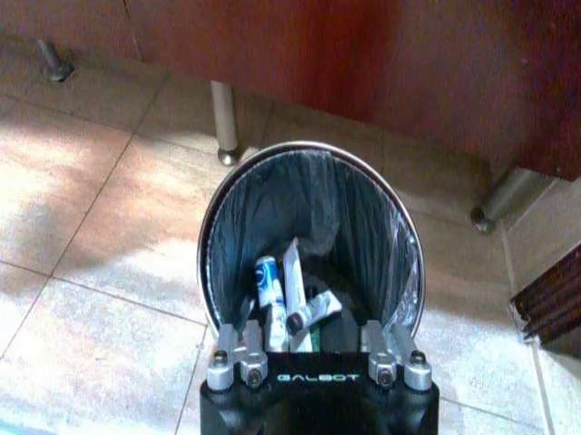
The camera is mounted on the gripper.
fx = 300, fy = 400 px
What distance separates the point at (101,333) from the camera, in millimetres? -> About 506 mm.
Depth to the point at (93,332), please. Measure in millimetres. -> Its depth is about 506 mm.
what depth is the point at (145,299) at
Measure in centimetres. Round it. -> The camera is 54 cm from the point at (145,299).
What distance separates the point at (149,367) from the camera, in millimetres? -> It's about 491 mm away.
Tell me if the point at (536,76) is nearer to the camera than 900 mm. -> yes
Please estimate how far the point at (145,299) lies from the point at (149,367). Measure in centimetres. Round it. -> Estimated: 10 cm.
